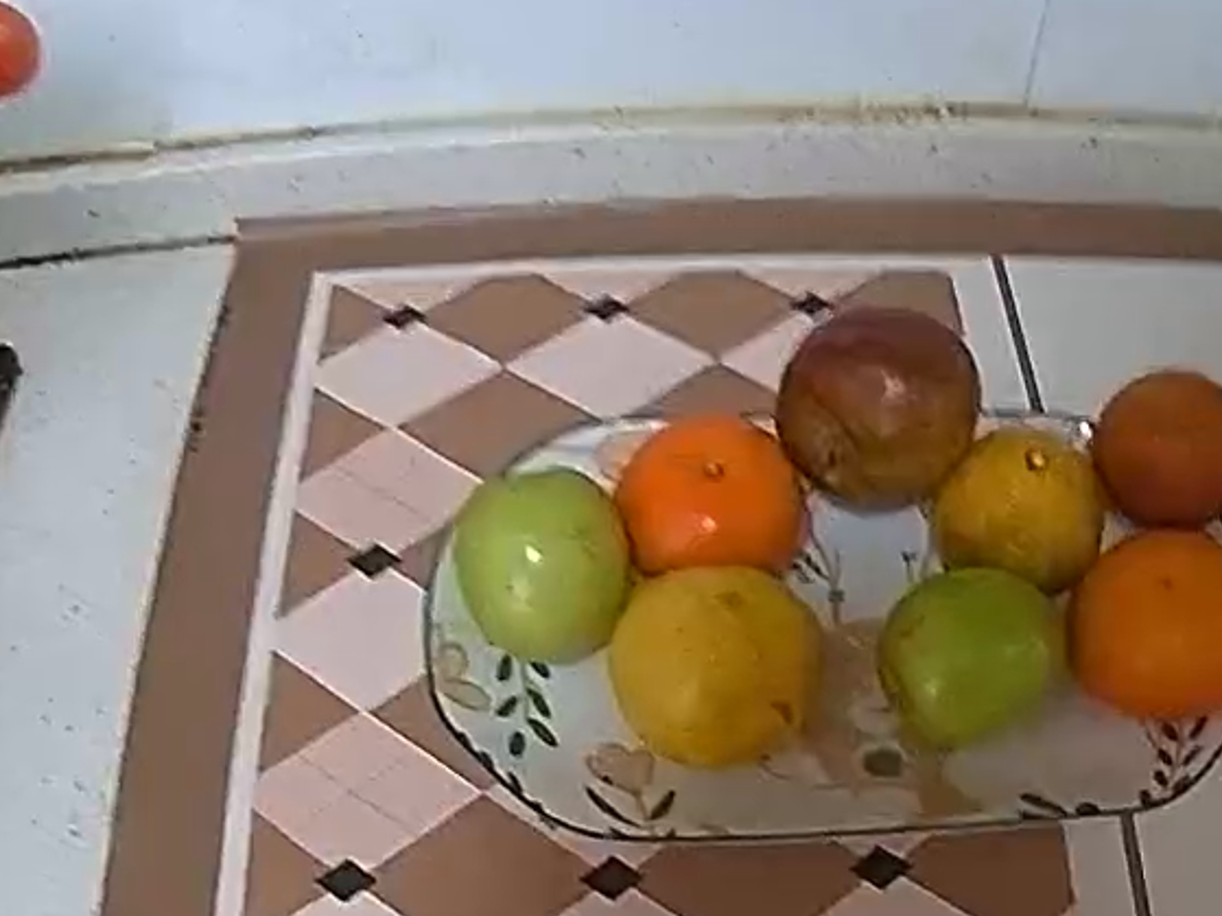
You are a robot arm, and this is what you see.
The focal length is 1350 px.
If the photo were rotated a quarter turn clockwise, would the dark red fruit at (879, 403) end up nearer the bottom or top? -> bottom
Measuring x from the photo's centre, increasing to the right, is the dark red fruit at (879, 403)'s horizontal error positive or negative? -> positive
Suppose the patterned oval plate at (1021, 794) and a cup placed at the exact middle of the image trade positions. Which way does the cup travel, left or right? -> right
